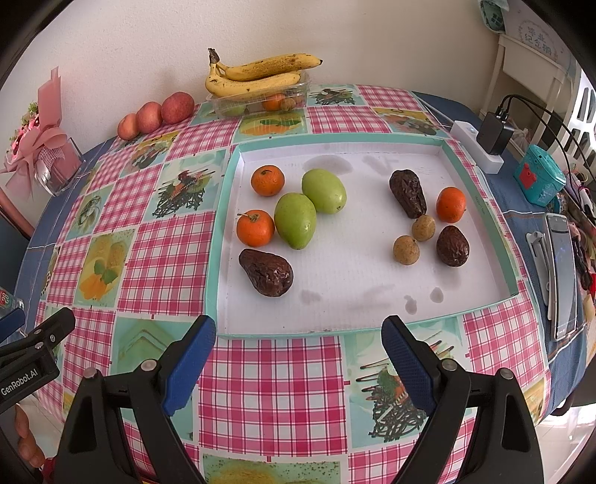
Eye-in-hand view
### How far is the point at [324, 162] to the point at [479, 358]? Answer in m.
0.285 meters

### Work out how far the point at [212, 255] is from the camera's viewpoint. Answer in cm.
19.3 centimeters

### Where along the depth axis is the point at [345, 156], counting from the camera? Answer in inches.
10.9 inches

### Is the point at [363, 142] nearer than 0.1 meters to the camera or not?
No

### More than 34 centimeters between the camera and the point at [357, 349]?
No

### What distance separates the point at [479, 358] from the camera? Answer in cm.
14.9 centimeters

